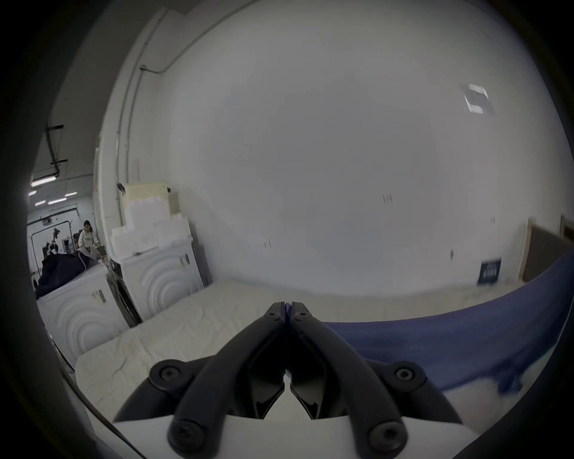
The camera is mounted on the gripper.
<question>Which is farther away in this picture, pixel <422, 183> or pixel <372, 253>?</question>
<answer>pixel <372, 253></answer>
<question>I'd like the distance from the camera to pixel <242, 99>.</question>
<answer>about 817 mm</answer>
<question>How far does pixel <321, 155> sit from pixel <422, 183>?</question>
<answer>about 472 mm</answer>
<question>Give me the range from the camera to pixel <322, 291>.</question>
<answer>about 872 mm</answer>
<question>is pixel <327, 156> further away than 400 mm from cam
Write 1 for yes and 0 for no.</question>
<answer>1</answer>
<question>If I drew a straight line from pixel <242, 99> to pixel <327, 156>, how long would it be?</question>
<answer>about 665 mm</answer>
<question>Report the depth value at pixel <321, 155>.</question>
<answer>about 724 mm</answer>
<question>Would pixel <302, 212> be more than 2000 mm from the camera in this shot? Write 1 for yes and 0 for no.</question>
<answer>0</answer>
